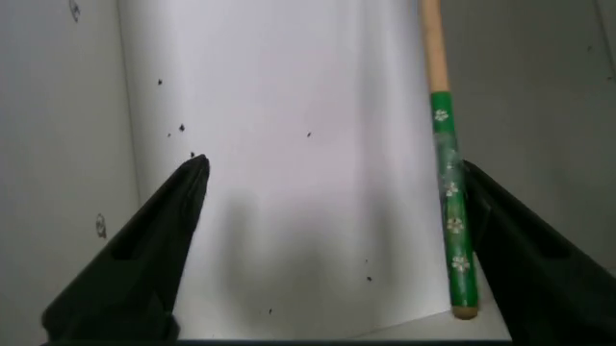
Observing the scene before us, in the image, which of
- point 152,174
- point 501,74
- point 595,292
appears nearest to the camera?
point 595,292

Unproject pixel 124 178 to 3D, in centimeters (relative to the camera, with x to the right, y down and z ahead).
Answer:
(-10.6, 0.3, 18.3)

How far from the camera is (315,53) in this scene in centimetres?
21.8

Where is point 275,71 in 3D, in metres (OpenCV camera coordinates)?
(-0.020, -0.070, 0.213)

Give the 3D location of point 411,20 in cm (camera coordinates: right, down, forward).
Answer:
(7.9, -11.4, 23.0)

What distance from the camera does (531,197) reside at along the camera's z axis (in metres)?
0.23

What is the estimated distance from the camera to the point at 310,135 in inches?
8.34

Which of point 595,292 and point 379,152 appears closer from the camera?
point 595,292

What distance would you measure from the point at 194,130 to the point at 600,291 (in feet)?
0.66

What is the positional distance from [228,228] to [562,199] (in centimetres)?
24.3

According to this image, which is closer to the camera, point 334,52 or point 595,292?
point 595,292

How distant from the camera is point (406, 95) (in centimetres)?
22.4

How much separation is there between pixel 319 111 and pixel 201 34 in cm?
9.5

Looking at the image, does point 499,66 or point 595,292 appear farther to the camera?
point 499,66

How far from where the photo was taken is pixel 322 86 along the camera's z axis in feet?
0.71

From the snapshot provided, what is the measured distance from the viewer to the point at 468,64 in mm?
234

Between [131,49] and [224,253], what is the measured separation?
0.15 metres

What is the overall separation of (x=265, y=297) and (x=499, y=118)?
211mm

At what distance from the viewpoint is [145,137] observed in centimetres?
20.0

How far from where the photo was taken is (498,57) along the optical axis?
23.8 centimetres

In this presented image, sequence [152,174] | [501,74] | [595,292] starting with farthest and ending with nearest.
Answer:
1. [501,74]
2. [152,174]
3. [595,292]

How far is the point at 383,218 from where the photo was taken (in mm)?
210

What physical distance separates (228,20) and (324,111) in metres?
0.09
